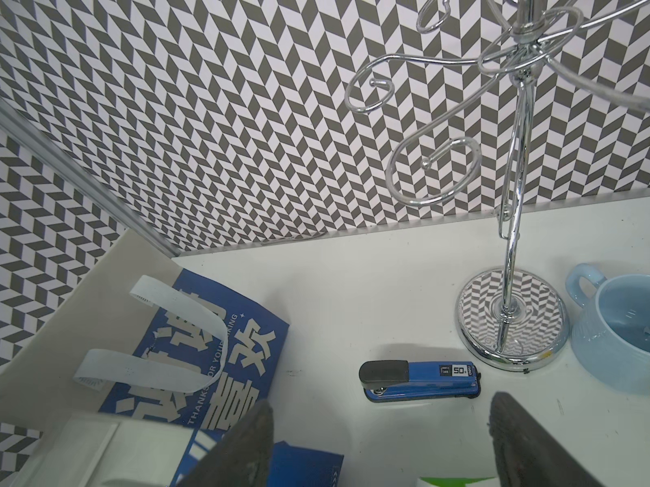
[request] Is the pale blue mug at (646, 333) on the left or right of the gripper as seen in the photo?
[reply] Right.
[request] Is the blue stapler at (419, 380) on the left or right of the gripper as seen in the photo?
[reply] Right.
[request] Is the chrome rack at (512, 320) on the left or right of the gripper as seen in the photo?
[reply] Right.
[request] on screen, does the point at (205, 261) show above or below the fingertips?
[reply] The point at (205, 261) appears above the fingertips in the photo.
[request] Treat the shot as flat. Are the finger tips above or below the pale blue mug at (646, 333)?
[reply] In the shot, the finger tips are below the pale blue mug at (646, 333).
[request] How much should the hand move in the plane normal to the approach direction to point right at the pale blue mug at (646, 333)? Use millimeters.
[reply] Go 331mm right and 134mm down.
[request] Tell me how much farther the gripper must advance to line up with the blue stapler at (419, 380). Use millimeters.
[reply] 176mm ahead.
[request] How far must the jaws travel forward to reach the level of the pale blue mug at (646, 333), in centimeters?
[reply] 18.6cm from the fingertips.
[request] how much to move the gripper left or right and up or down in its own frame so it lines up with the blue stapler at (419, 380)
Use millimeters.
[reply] It's 69mm right and 197mm down.
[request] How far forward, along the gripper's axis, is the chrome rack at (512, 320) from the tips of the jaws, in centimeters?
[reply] Around 23.4cm forward.
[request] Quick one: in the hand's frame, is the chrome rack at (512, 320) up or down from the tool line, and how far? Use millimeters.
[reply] Move 156mm down.
